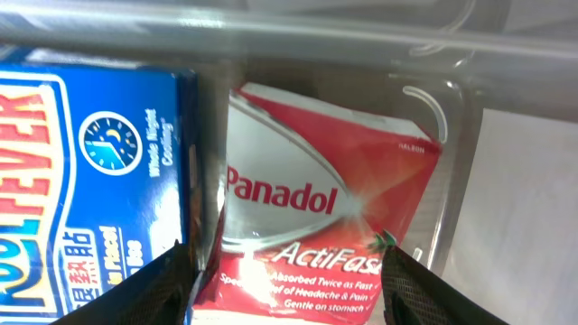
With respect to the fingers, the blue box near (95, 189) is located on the left.
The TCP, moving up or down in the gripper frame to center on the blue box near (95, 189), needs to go 2.2 centimetres up.
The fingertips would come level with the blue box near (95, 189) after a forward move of 1.3 centimetres.
